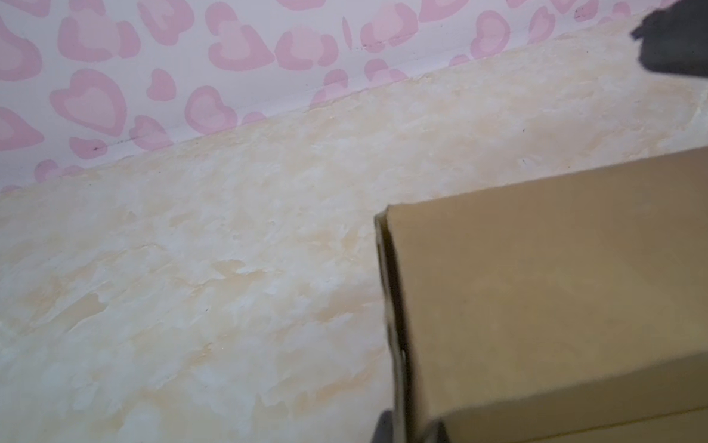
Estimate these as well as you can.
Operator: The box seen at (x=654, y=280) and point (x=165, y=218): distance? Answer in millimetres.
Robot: 407 mm
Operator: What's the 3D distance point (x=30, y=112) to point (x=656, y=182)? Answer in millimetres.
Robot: 607 mm
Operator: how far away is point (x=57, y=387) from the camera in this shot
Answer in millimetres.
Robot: 296 mm
